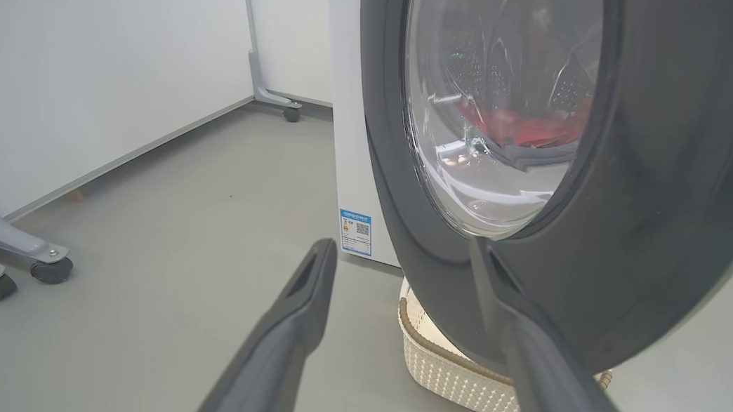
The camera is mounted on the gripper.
- Quick one: the spot at pixel (x=24, y=85) nearer the lens than the spot at pixel (x=715, y=335)?
- No.
- What's the distance from my viewpoint to the small blue label at pixel (x=356, y=231)?
- About 27.6 inches.
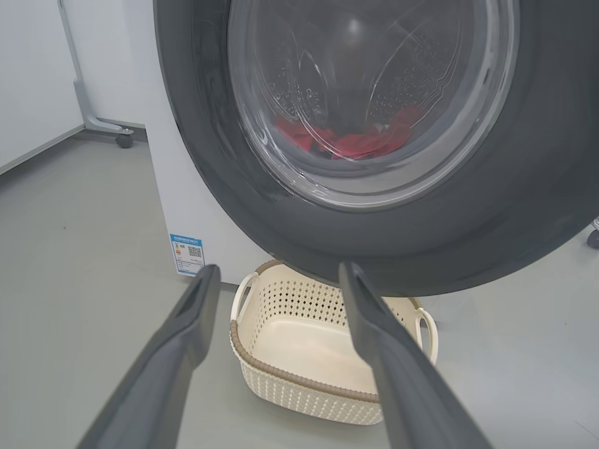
- Quick one: the clothes at pixel (x=362, y=140) nearer the lens than the spot at pixel (x=53, y=26)?
- Yes.
- What's the distance from my viewpoint to the white washing machine at pixel (x=187, y=205)?
- About 21.3 inches.
